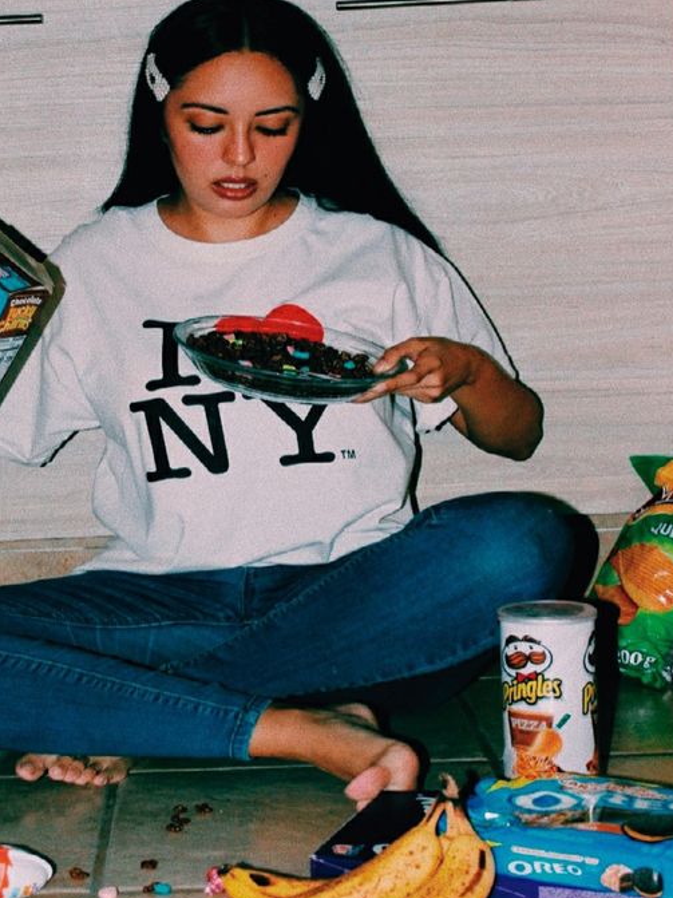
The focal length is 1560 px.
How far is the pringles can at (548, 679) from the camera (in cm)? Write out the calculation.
Edge pixels: (547, 600), (549, 777)
Physical size ≈ 13.5 cm
Size in the image = sqrt((549 - 547)^2 + (777 - 600)^2) = 177 px
Depth = focal length * physical size / size in the image = 1560 * 13.5 / 177 = 119.0 cm
